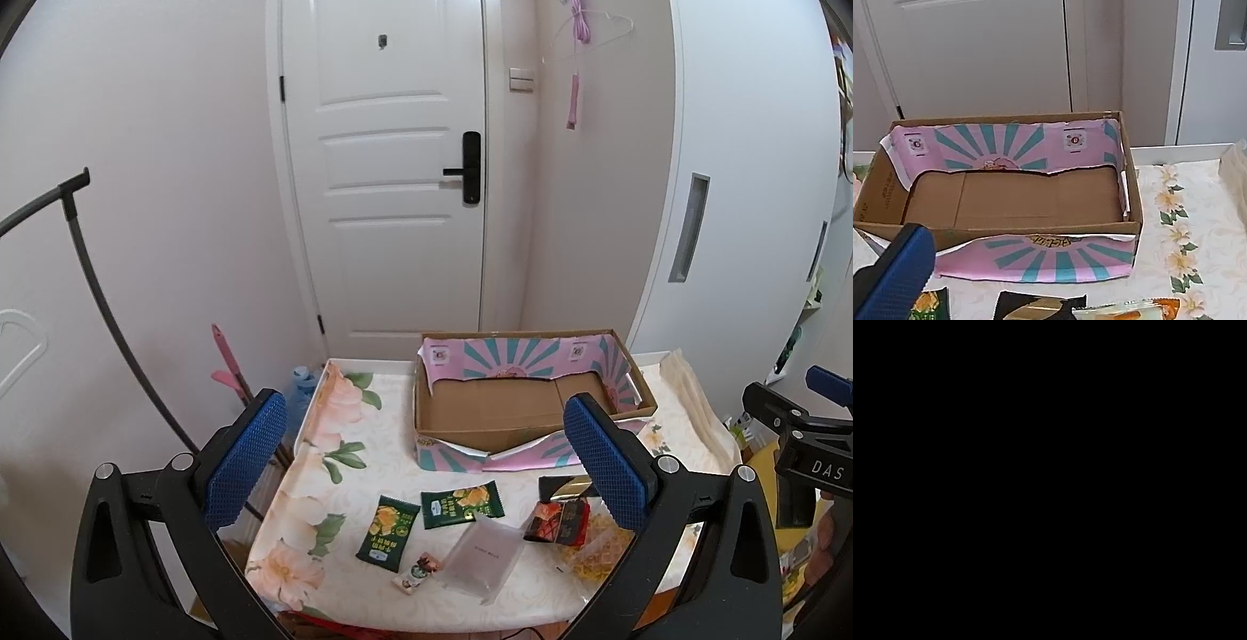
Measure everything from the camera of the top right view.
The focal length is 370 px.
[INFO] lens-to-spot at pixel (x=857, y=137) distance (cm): 131.5
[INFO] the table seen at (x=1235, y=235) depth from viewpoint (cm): 41.7
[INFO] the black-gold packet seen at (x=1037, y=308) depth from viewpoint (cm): 37.8
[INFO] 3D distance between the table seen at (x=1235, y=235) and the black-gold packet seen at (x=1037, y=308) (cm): 25.4
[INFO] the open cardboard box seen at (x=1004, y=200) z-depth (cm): 49.6
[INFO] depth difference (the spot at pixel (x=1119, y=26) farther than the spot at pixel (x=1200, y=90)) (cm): 73.9
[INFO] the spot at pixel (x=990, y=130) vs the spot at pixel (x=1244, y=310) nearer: spot at pixel (x=1244, y=310)
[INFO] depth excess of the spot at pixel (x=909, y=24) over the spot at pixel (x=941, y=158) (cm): 73.0
